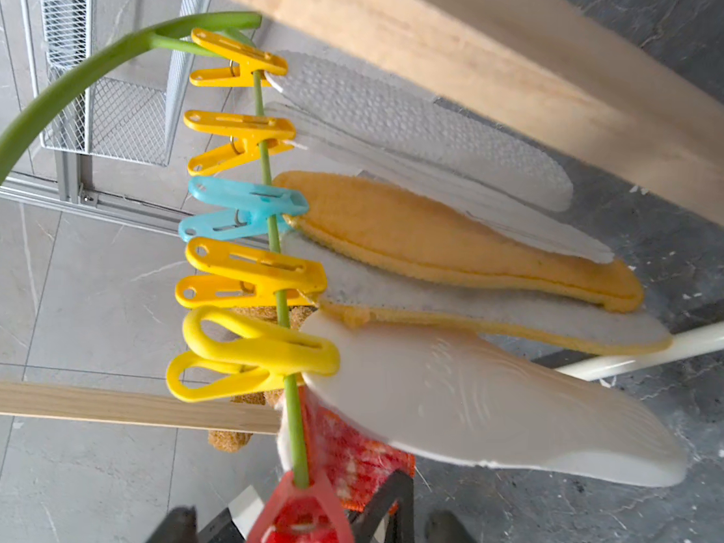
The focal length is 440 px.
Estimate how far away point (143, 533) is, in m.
0.711
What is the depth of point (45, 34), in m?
0.452
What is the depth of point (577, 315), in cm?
24.7
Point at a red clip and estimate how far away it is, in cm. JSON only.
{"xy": [302, 519], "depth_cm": 13.9}
